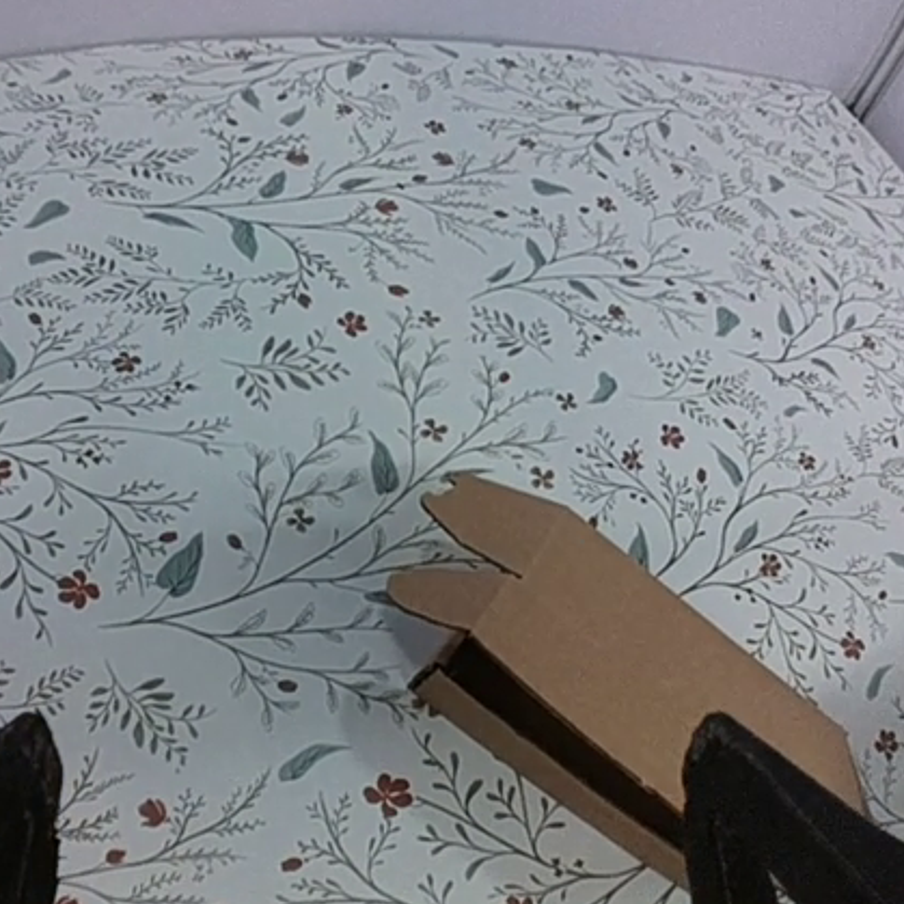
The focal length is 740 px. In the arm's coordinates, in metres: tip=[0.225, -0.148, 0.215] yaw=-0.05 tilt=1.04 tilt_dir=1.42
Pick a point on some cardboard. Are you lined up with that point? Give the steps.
Cardboard: pixel (577, 665)
Where the gripper would land if lowered vertically: (279, 810)
Gap right in the image ≈ 0.082 m
Gap up in the image ≈ 0.040 m
Image right, in the arm's axes = (cos(yaw), sin(yaw)) = (cos(-0.05), sin(-0.05)) = (0.999, -0.050)
Image up, in the arm's axes = (-sin(yaw), cos(yaw)) = (0.050, 0.999)
Move = gap right × image right + gap up × image up = 0.082 × (0.999, -0.050) + 0.040 × (0.050, 0.999) = (0.084, 0.036) m
Target = tip + move = (0.225, -0.148) + (0.084, 0.036) = (0.309, -0.112) m
Distance to move = √(0.084² + 0.036²) = 0.091 m
Lined up (within 0.02 m)? 0.091 ≥ 0.02, so no
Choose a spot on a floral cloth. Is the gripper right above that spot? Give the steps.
Floral cloth: pixel (121, 337)
Where the gripper would land if lowered vertically: (279, 810)
Gap right in the image ≈ -0.102 m
Gap up in the image ≈ 0.233 m
Image right, in the arm's axes = (cos(yaw), sin(yaw)) = (cos(-0.05), sin(-0.05)) = (0.999, -0.050)
Image up, in the arm's axes = (-sin(yaw), cos(yaw)) = (0.050, 0.999)
Move = gap right × image right + gap up × image up = -0.102 × (0.999, -0.050) + 0.233 × (0.050, 0.999) = (-0.090, 0.238) m
Target = tip + move = (0.225, -0.148) + (-0.090, 0.238) = (0.135, 0.090) m
Distance to move = √((-0.090)² + 0.238²) = 0.254 m
Lined up (within 0.02 m)? 0.254 ≥ 0.02, so no
